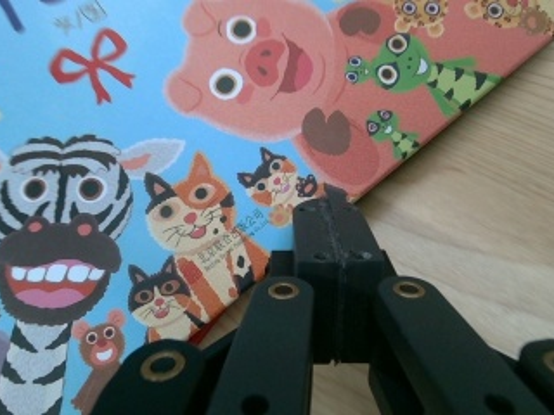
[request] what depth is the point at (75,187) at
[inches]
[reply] 3.9 in
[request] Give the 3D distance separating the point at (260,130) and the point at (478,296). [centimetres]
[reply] 7.4 cm
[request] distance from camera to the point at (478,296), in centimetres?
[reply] 10.0 cm
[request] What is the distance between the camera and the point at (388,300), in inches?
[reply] 2.5 in
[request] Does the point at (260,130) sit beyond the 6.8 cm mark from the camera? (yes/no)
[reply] yes
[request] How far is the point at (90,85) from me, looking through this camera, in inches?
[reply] 4.1 in
